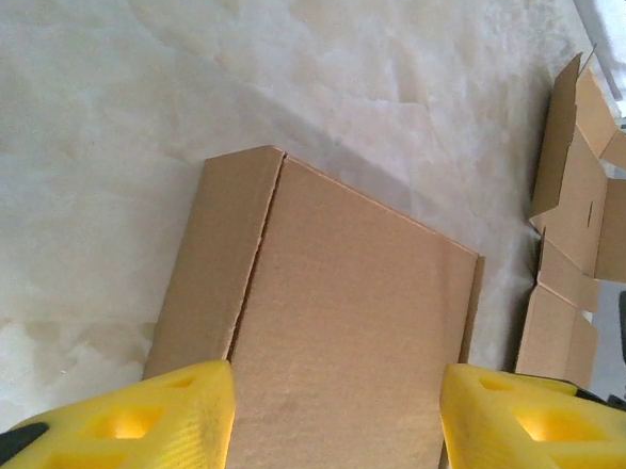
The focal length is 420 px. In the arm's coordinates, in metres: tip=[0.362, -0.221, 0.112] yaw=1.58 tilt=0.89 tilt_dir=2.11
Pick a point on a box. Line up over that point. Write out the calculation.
Box: pixel (337, 304)
Going straight down, the gripper lands at: (209, 332)
Gap right in the picture ≈ 0.047 m
Gap up in the picture ≈ 0.004 m
Picture right, in the arm's axes = (cos(yaw), sin(yaw)) = (cos(1.58), sin(1.58)) = (-0.009, 1.000)
Picture up, in the arm's axes = (-sin(yaw), cos(yaw)) = (-1.000, -0.009)
Move = gap right × picture right + gap up × picture up = 0.047 × (-0.009, 1.000) + 0.004 × (-1.000, -0.009) = (-0.004, 0.047) m
New position = tip + move = (0.362, -0.221) + (-0.004, 0.047) = (0.358, -0.174) m
Length of the move = √((-0.004)² + 0.047²) = 0.047 m
Lined up before moving (within 0.02 m)? 0.047 ≥ 0.02, so no
